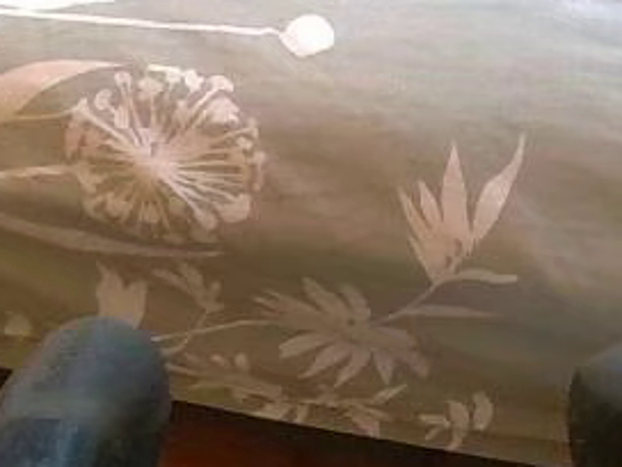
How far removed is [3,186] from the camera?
1.314ft

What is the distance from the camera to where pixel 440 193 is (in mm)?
366

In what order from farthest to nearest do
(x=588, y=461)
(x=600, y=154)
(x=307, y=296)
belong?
1. (x=307, y=296)
2. (x=600, y=154)
3. (x=588, y=461)

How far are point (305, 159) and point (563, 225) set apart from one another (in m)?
0.10

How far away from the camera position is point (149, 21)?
39.2 cm

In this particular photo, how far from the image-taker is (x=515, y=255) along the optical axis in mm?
365

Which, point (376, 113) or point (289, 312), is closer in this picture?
point (376, 113)

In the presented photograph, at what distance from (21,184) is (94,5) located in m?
0.08

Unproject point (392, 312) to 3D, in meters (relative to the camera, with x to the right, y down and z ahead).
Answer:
(0.035, 0.035, 0.409)

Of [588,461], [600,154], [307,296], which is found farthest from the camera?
[307,296]

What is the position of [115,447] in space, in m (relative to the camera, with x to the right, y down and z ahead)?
(-0.016, 0.017, 0.074)

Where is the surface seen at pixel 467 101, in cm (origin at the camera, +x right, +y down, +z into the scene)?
(6.1, -5.1, 36.7)

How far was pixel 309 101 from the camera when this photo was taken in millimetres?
374

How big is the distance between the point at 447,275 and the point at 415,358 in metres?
0.08

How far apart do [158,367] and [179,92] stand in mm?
300

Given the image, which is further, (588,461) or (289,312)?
(289,312)

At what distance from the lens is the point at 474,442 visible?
0.51m

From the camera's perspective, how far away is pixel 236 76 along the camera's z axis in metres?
0.38

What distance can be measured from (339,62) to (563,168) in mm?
98

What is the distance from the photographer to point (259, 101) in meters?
0.38

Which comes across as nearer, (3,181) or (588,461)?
(588,461)

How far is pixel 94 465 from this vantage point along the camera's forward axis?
0.226 ft

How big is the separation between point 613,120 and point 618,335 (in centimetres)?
8.7
